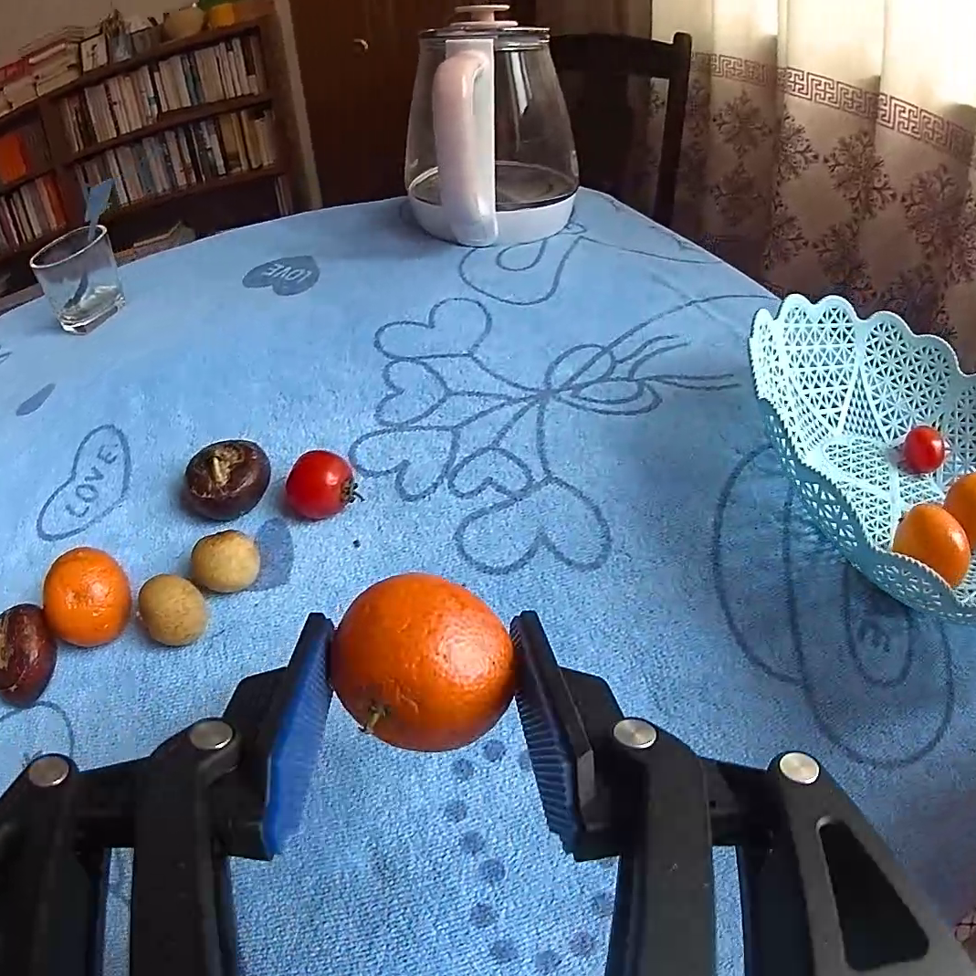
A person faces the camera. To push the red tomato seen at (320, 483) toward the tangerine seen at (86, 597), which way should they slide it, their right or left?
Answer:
Right.
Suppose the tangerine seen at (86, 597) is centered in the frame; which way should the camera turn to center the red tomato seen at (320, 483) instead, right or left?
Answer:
Right.
